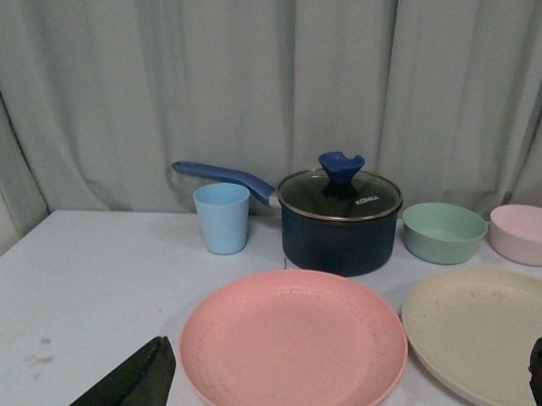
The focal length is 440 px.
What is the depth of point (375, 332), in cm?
47.9
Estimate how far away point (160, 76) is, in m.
0.598
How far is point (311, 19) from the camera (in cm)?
54.5
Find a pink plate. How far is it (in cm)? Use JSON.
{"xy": [292, 351], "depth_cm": 46.4}
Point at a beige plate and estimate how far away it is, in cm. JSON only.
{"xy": [475, 321], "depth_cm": 50.2}
